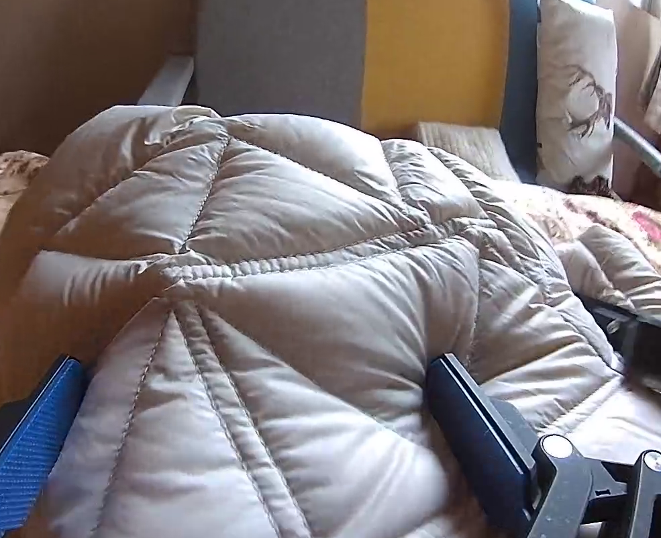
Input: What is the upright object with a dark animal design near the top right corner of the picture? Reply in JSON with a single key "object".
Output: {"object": "cushion"}
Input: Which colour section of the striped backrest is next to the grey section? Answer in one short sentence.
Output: The yellow section is next to the grey section.
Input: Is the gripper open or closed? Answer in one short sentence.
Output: The gripper is open, with its two jaws spread wide apart.
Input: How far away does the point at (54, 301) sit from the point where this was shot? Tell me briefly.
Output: I'd say 4.0 inches.
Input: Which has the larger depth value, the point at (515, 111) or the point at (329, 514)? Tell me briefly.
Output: The point at (515, 111) is farther.
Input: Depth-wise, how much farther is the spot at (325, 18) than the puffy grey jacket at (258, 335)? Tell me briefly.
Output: That's about 27.6 inches.
